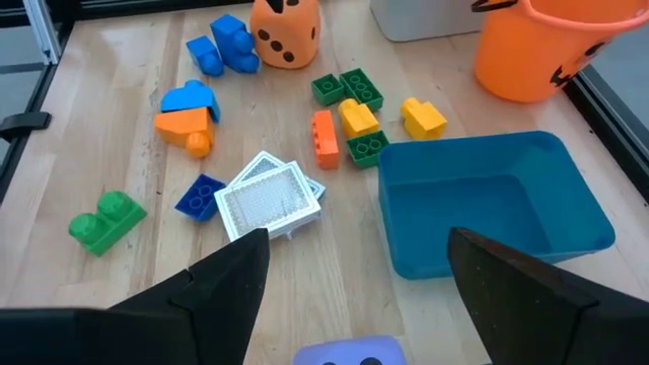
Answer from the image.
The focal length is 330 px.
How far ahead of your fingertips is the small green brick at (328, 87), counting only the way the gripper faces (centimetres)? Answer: 35.5
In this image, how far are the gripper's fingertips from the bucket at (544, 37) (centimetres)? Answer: 35.1
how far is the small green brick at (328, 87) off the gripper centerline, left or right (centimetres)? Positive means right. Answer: -0.8
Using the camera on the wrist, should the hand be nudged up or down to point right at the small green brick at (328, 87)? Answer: up
